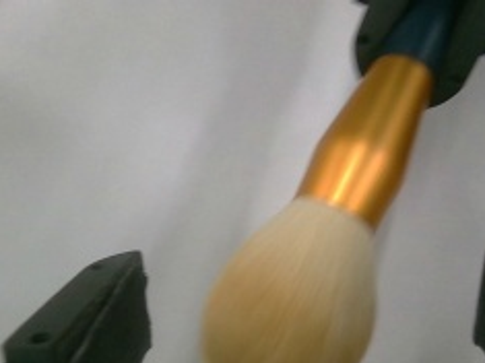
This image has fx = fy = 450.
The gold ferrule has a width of 2 cm.
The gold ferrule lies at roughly 11 cm from the camera.
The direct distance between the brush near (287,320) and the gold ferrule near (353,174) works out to 4 cm.
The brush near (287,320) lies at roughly 10 cm from the camera.
